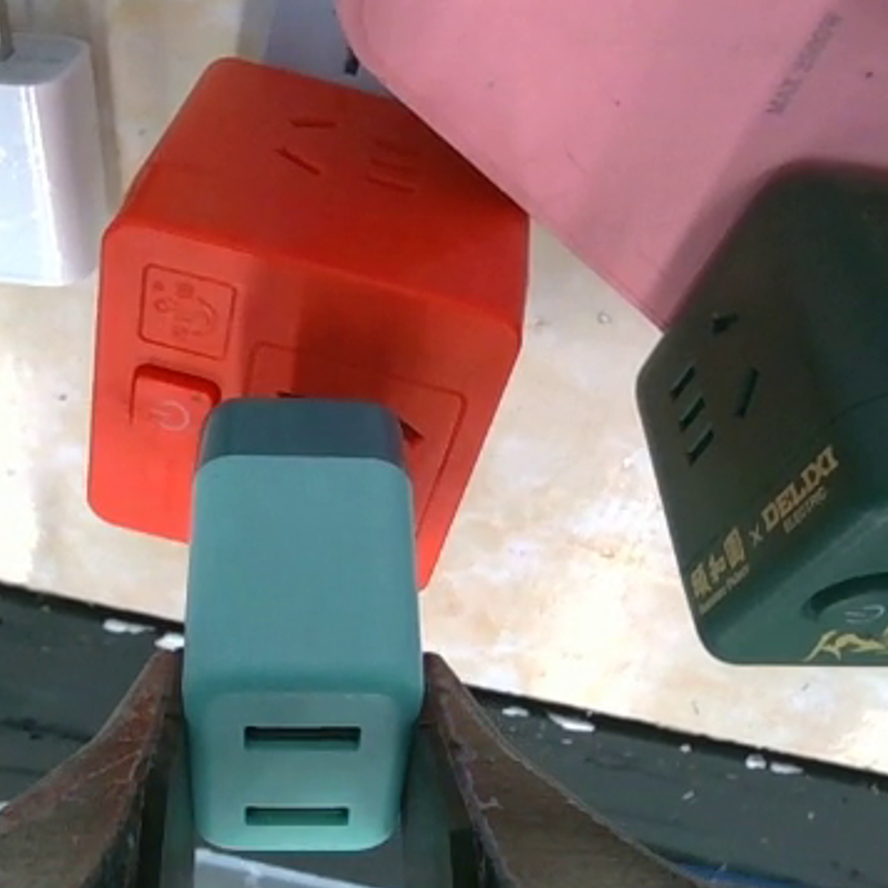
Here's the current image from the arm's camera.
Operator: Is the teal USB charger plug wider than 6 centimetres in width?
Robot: no
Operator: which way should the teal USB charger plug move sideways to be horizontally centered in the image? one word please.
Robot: right
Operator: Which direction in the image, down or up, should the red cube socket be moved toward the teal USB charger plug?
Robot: down
